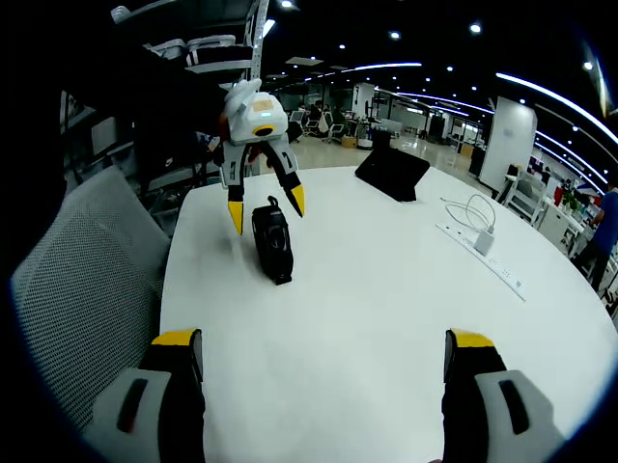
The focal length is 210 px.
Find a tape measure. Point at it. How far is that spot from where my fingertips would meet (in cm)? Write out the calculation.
Where the fingertips would meet: pixel (322, 330), depth ≈ 12.5 cm
Tape measure: pixel (272, 240), depth ≈ 26.5 cm
Ahead = object depth - fingertip depth = 26.5 - 12.5 = 14.0 cm
Right of the fingertips ≈ -6.2 cm
Down from the fingertips ≈ -5.7 cm
Straight-line distance = √(ahead² + right² + down²) = √(14.0² + (-6.2)² + (-5.7)²) = 16.3 cm
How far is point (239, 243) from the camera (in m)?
0.351
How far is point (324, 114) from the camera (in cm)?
457.1
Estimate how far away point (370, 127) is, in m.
4.435
